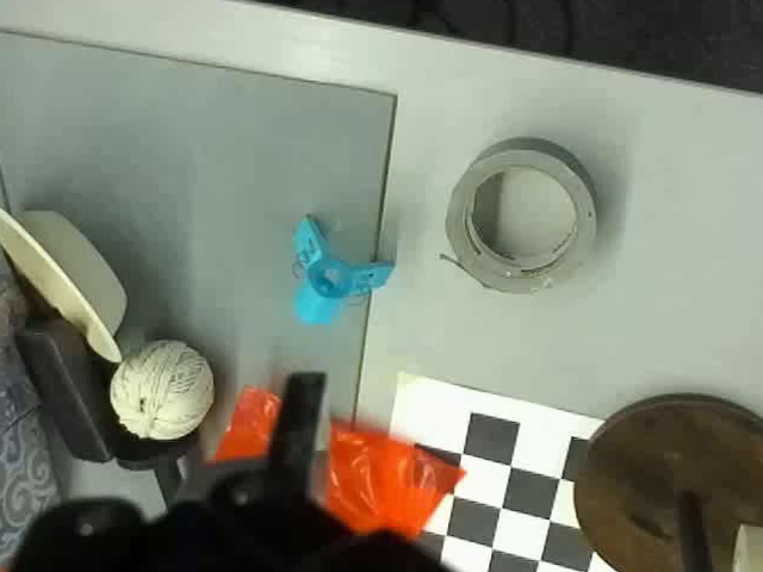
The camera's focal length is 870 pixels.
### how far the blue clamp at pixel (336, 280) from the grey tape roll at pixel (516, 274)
0.130 metres

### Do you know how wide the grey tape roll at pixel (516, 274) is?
0.101 metres

